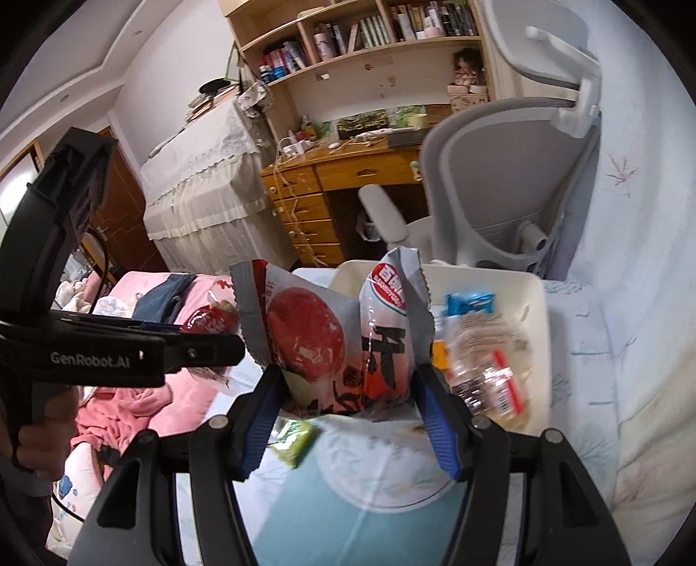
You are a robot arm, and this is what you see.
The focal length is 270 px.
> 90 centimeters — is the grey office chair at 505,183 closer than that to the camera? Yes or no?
Yes
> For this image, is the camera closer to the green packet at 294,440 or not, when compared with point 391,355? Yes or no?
No
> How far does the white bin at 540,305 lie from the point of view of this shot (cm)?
27.8 centimeters
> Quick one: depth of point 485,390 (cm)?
26.3 centimeters
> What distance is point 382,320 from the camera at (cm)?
9.6 centimeters
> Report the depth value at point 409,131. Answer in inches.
37.6 inches
